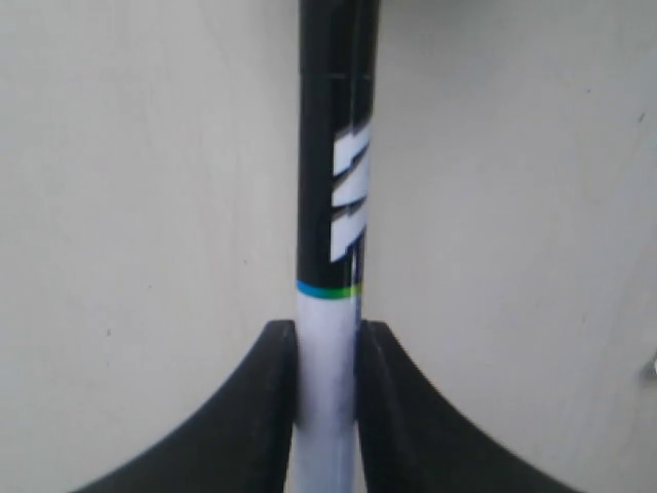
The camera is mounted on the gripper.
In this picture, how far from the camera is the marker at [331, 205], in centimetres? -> I'd say 9.2 cm.
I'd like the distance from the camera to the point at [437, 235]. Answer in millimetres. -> Approximately 173 mm.
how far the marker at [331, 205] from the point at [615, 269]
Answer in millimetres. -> My estimate is 131 mm.
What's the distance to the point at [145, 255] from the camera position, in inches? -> The point at [145, 255] sits about 7.2 in away.
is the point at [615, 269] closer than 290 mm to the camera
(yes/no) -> yes
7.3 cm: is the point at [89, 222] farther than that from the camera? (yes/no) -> yes
